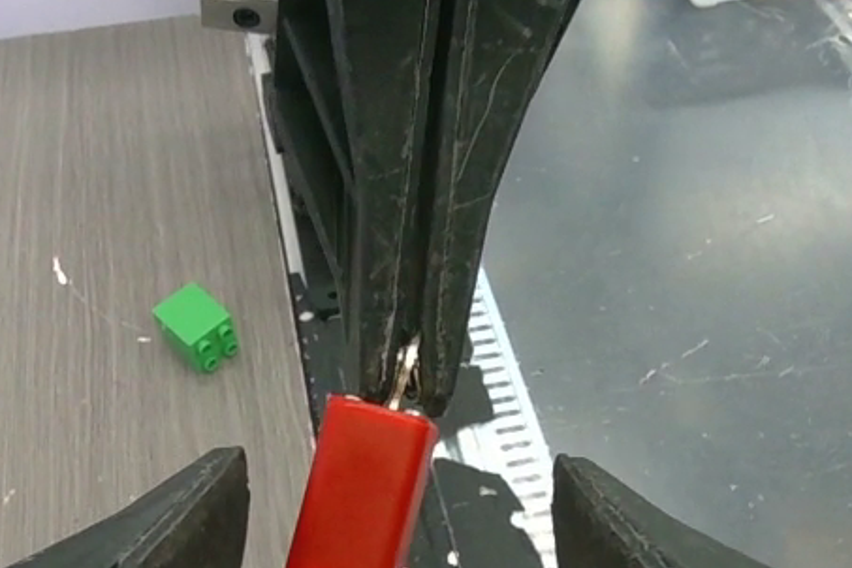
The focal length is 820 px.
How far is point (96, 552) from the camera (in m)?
0.09
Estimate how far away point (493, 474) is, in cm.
46.5
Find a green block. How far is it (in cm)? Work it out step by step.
Location: (190, 316)
Opposite edges: (173, 295), (223, 358)
Apparent size = √((223 − 173)² + (358 − 295)²) = 80 px
True size ≈ 4.9 cm
Distance from the camera = focal length × true size / apparent size = 820 × 4.9 / 80 = 50.2 cm
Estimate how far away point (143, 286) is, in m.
0.55
